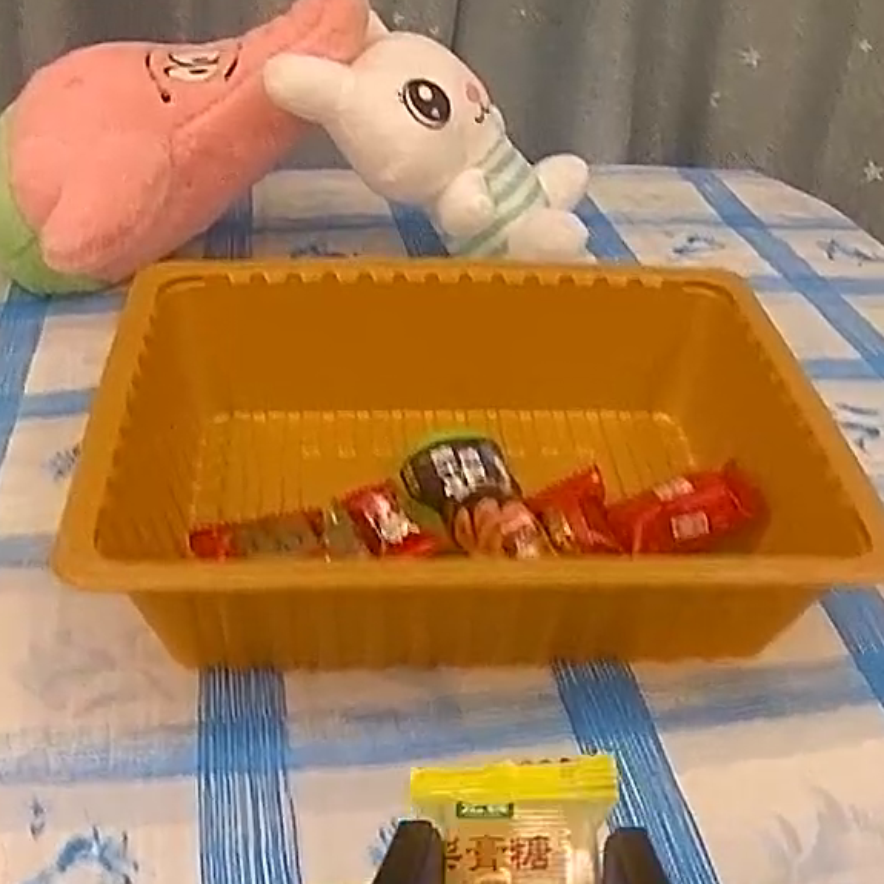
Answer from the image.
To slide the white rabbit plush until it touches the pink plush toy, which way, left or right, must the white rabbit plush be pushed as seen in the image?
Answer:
left
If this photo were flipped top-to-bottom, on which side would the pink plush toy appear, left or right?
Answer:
left
